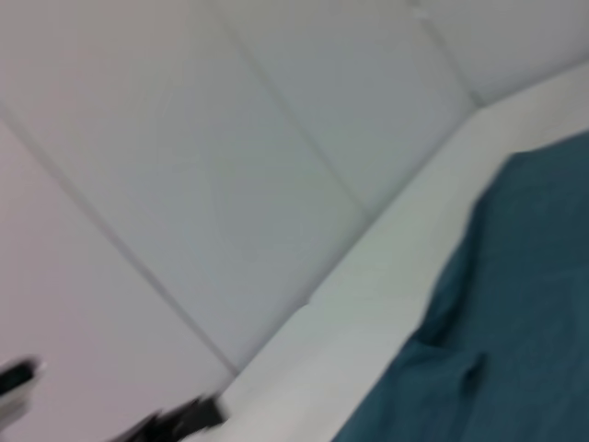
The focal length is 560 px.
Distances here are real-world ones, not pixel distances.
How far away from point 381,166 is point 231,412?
0.547 meters

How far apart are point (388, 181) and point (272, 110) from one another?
0.277m

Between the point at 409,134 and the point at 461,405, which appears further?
the point at 409,134

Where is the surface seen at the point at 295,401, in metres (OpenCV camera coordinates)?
(-0.005, 0.219, 0.690)

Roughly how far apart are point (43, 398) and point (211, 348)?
24.7 centimetres

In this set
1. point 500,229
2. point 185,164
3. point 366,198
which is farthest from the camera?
point 366,198

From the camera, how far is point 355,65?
1.077m

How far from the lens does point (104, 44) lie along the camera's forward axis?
0.847 meters

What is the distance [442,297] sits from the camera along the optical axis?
598 mm

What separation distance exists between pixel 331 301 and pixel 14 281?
0.455 meters

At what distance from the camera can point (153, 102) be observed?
88.1cm

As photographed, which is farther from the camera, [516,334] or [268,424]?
[268,424]

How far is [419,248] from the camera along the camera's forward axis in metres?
0.807

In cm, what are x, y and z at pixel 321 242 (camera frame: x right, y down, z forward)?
(4.0, 3.5, 101.6)

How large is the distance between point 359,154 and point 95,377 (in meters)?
0.601

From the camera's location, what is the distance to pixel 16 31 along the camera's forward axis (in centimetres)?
78.8

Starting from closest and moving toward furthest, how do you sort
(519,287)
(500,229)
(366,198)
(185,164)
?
1. (519,287)
2. (500,229)
3. (185,164)
4. (366,198)

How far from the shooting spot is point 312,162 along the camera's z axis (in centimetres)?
101.9

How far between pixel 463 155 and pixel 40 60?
2.318ft

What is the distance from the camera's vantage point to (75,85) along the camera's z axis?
0.826 m

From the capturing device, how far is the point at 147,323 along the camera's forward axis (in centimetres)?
85.3

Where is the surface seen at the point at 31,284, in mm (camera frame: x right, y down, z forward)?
(-371, 84, 781)

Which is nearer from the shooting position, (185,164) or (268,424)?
(268,424)
